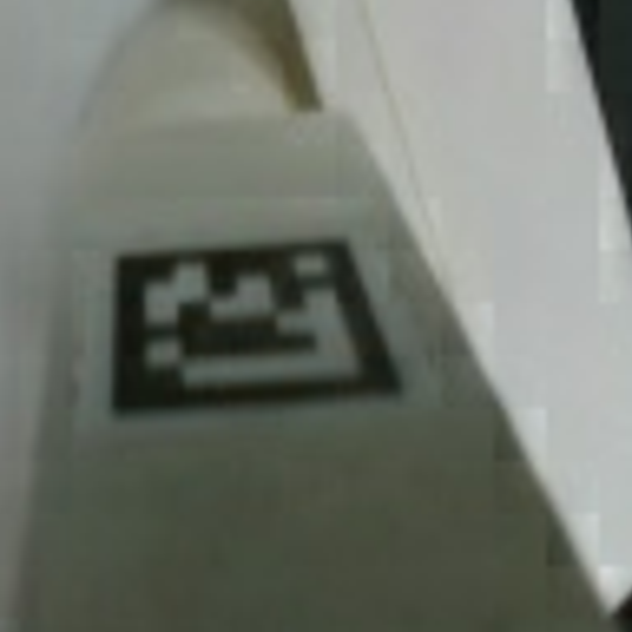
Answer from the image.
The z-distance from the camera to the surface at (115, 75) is 134 millimetres.
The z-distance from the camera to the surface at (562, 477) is 132 millimetres.
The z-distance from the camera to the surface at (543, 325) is 127 millimetres.
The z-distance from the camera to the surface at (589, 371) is 130 millimetres.
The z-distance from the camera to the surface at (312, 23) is 116 millimetres.
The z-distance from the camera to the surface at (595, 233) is 126 millimetres.
